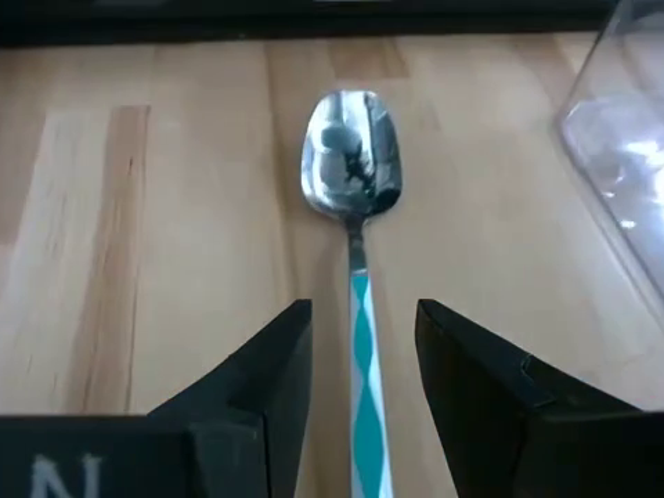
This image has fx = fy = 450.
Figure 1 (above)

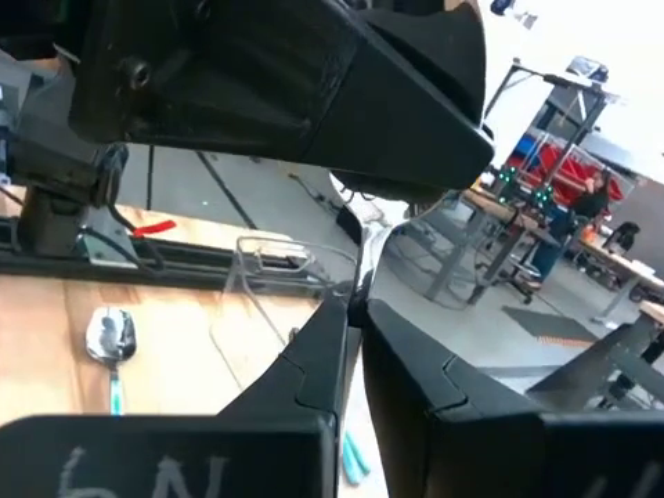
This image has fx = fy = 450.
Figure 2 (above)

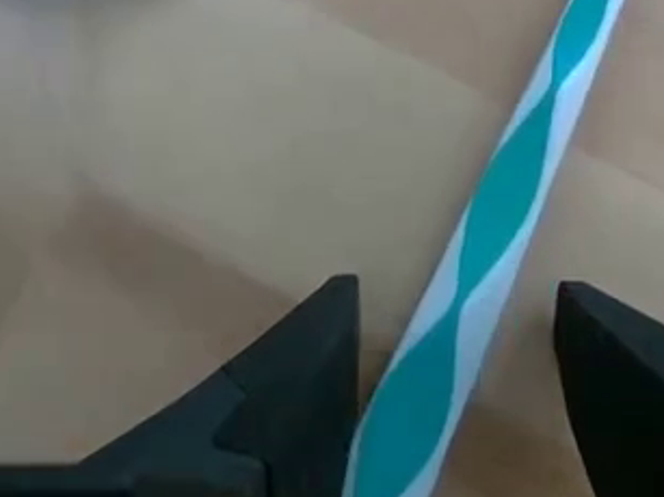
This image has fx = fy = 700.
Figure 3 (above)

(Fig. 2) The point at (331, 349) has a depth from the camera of 7.7 cm.
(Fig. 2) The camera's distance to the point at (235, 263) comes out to 57.2 cm.
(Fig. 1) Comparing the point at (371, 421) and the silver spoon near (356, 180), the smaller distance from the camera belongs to the point at (371, 421).
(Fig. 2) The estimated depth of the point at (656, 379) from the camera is 240.7 cm.
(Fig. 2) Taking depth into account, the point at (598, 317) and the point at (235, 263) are 567.8 cm apart.
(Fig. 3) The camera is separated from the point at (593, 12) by 10.7 cm.
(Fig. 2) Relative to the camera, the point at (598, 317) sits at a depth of 522.0 cm.
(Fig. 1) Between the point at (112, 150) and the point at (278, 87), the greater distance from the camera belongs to the point at (278, 87).
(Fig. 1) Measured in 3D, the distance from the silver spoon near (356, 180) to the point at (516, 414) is 11.5 cm.
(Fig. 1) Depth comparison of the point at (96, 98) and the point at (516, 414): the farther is the point at (96, 98).
